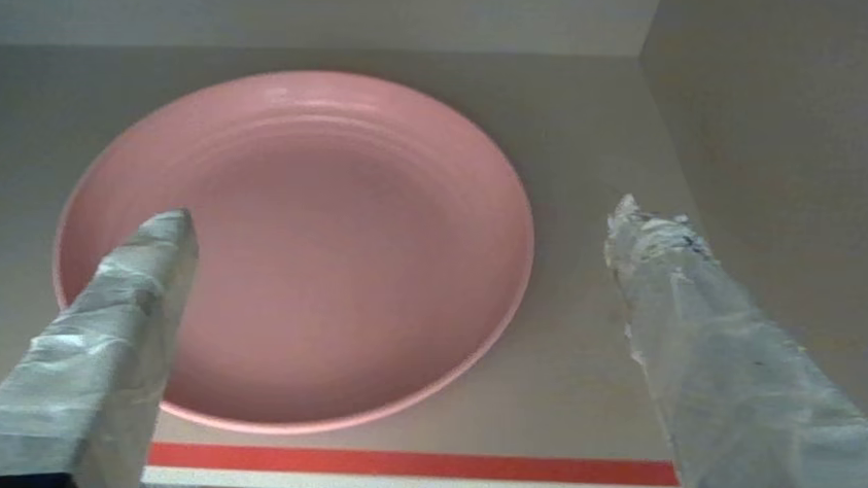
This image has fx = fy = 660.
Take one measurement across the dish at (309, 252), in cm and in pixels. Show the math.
Physical size: about 20.1 cm
Endpoints: (55, 252), (532, 252)
Size in pixels = 532 - 55 = 477 px
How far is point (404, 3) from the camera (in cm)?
38.3
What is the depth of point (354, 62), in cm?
40.5
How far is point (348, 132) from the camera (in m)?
0.35
